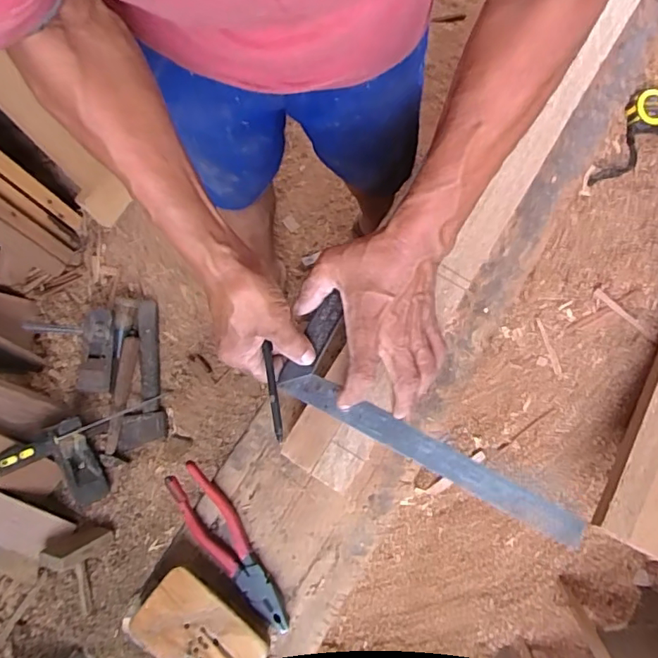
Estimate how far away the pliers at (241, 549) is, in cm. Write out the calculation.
Edges: (186, 462), (287, 631)
Actual span across the line of sight: about 20.6 cm
Span in the image = sqrt((287 - 186)^2 + (631 - 462)^2) = 197 px
Focal length: about 520 px
Distance = focal length * actual span / span in the image = 520 * 20.6 / 197 = 54.4 cm
